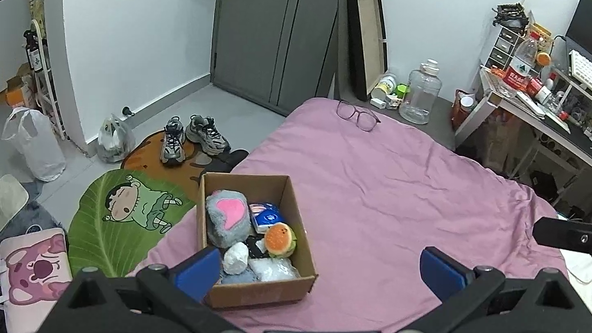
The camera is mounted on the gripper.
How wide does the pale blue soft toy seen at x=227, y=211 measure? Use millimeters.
69 millimeters
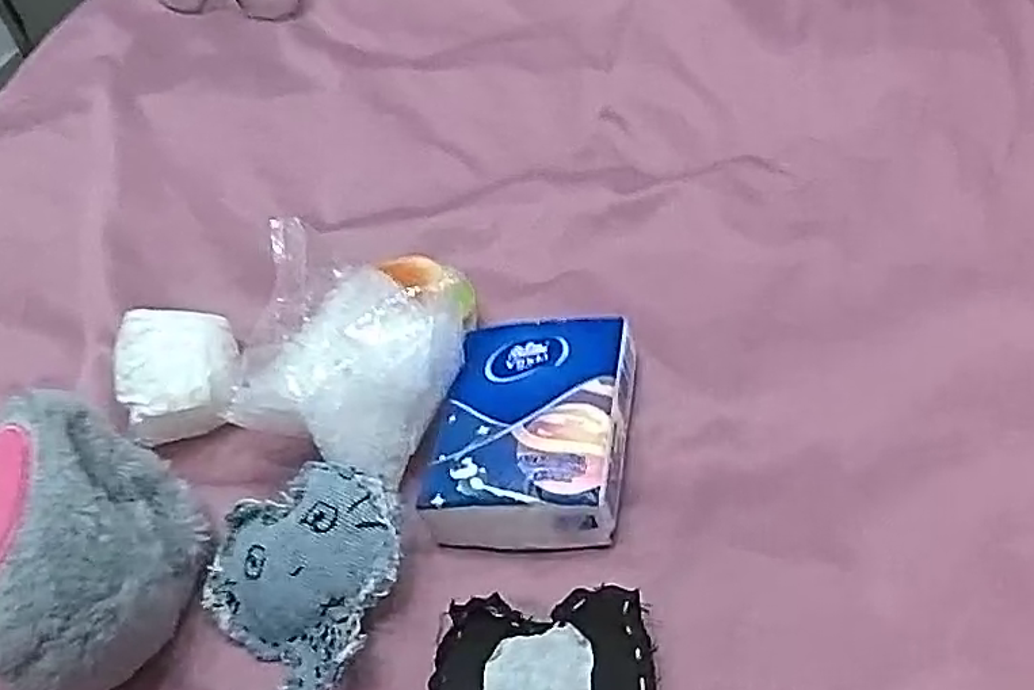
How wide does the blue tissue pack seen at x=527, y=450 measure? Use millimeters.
55 millimeters
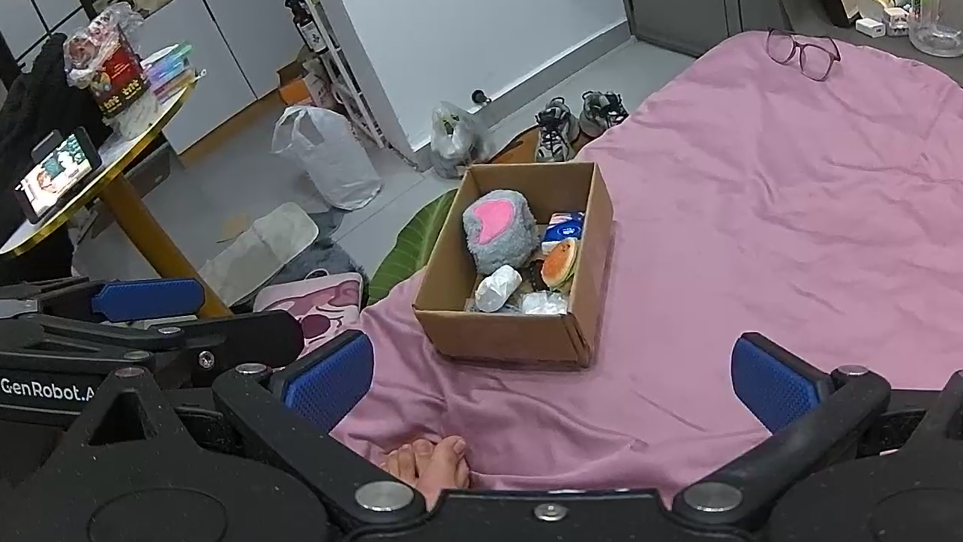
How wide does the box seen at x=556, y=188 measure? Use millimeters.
177 millimeters
